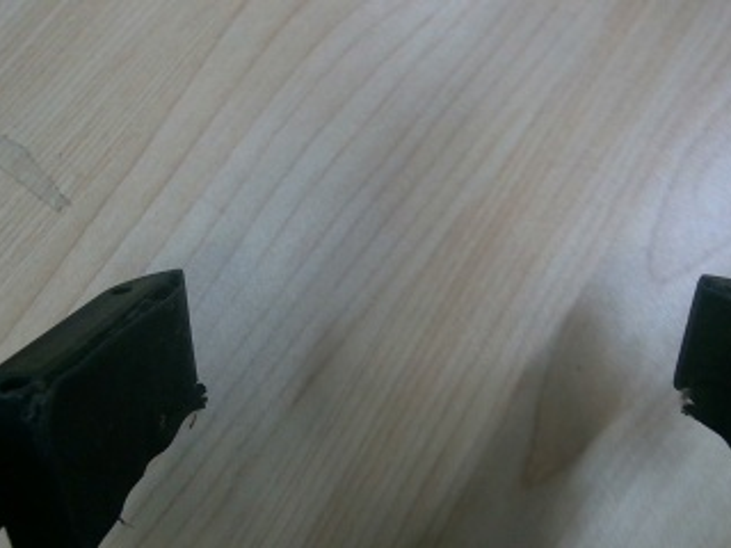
Query: Guess how far the surface at (384, 382) is from the lens. Report lengths in mm.
Result: approx. 121 mm
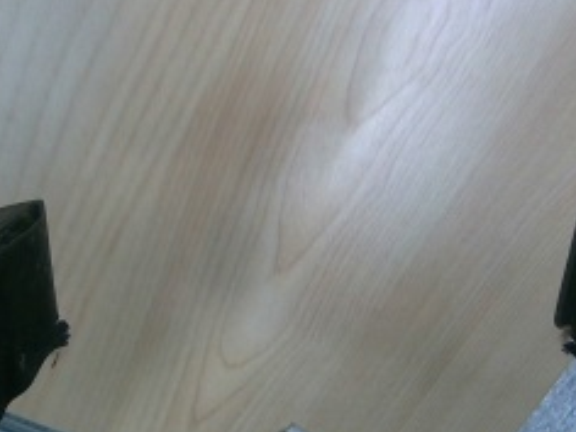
Query: Guess how far the surface at (294, 386) is from the lens. Report lengths in mm.
Result: approx. 200 mm
